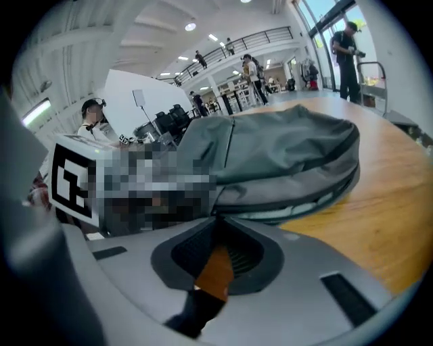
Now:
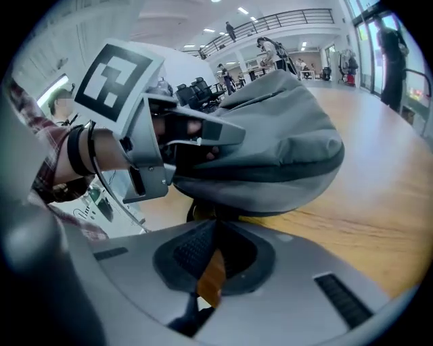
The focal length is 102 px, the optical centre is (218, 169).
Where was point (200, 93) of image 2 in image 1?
[178, 119]
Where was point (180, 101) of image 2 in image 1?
[160, 128]
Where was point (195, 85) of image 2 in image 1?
[173, 112]
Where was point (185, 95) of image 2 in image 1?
[164, 122]
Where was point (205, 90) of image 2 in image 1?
[182, 117]
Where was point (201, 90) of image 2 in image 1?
[179, 117]
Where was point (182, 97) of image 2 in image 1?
[161, 124]
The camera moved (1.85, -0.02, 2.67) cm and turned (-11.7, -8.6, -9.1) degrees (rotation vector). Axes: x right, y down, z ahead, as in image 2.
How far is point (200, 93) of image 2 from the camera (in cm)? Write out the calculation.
Match in image 1: (178, 119)
Lens distortion: too large to triangulate
Depth ≈ 275.6 cm
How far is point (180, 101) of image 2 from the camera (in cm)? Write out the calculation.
Match in image 1: (160, 128)
Lens distortion: too large to triangulate
Depth ≈ 265.4 cm
